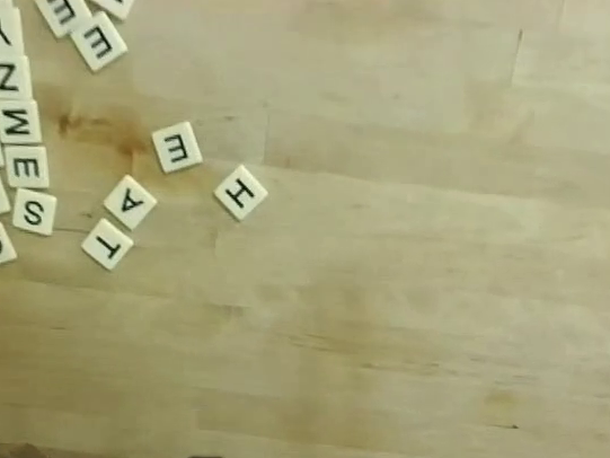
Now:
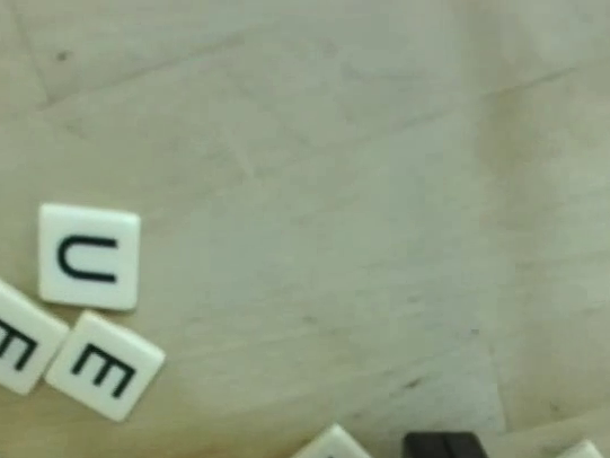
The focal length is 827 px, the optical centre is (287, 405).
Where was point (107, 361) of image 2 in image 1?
[101, 37]
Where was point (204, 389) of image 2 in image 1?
[137, 75]
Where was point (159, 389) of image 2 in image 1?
[119, 64]
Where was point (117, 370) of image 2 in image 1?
[104, 45]
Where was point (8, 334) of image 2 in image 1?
[64, 3]
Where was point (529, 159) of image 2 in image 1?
[311, 34]
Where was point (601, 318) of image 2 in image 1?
[319, 125]
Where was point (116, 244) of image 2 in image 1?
out of view
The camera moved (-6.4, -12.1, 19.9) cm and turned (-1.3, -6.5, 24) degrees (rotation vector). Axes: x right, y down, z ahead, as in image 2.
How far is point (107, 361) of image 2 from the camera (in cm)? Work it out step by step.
Same point in image 1: (101, 37)
Lens distortion: small
Without the rotation = (101, 37) rotated by (1.3, 6.5, -24) degrees = (60, 112)
Shift in y = 112 - 361 = -249 px
Pixels from centre = 112 - 405 = -293 px
Depth = (focal length * move down - pixels from centre * move ahead) / shift = (827 * (-12.1) - (-293) * 19.9) / (-249) = (-10006.7 - (-5830.7)) / (-249) = -4176 / (-249) = 16.8 cm
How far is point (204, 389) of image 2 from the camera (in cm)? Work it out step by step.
Same point in image 1: (137, 75)
Lens distortion: small
Without the rotation = (137, 75) rotated by (1.3, 6.5, -24) degrees = (106, 131)
Shift in y = 131 - 389 = -258 px
Pixels from centre = 131 - 405 = -274 px
Depth = (focal length * move down - pixels from centre * move ahead) / shift = (827 * (-12.1) - (-274) * 19.9) / (-258) = (-10006.7 - (-5452.6)) / (-258) = -4554.1 / (-258) = 17.7 cm
